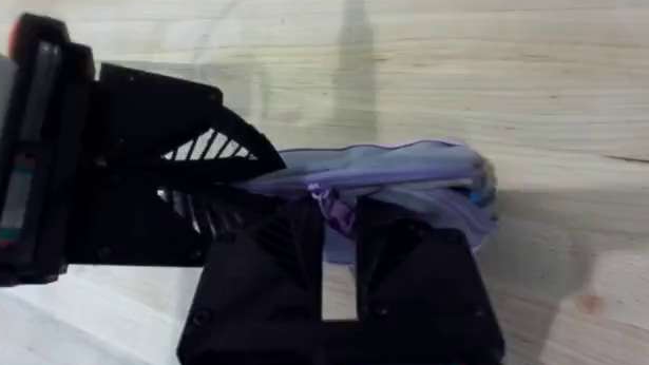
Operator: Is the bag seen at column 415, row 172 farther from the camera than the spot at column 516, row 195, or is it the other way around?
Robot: The spot at column 516, row 195
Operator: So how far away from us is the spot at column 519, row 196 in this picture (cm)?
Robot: 23.8 cm
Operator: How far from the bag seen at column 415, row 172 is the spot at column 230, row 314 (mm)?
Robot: 112 mm
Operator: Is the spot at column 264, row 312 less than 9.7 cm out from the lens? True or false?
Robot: False
